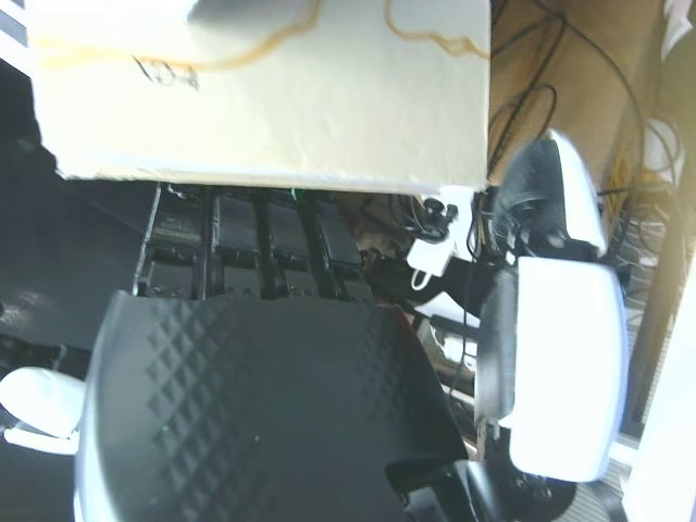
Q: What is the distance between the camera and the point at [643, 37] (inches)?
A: Roughly 20.6 inches from the viewpoint.
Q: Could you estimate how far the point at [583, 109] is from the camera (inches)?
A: The depth is 20.2 inches.
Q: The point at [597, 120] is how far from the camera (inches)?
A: About 19.8 inches from the camera.
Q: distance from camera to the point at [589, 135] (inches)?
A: Somewhere near 19.7 inches.
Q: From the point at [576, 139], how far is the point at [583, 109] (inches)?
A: Straight line: 2.1 inches.
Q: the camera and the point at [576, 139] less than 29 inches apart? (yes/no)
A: Yes
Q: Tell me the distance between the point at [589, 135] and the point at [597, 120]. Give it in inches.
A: The distance is about 1.1 inches.
